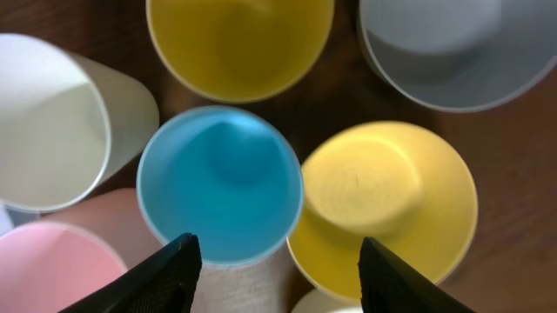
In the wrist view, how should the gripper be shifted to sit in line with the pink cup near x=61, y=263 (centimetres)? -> 13.7 centimetres left / 6.6 centimetres down
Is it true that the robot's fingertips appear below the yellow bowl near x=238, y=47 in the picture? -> yes
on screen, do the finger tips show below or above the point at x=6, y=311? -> above
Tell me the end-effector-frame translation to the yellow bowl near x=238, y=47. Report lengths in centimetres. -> 2.6 centimetres left / 5.8 centimetres up / 13.4 centimetres forward
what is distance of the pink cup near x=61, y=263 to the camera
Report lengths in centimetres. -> 17.9 centimetres
